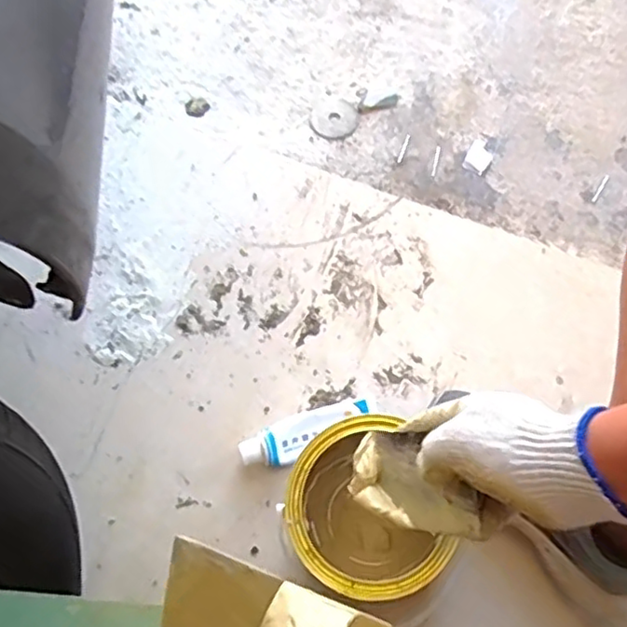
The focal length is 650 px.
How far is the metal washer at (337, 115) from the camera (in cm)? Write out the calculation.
Edges: (309, 118), (360, 118)
Physical size ≈ 7.1 cm
Apparent size = 360 - 309 = 51 px
Distance from the camera = focal length · physical size / apparent size = 650 · 7.1 / 51 = 90.5 cm
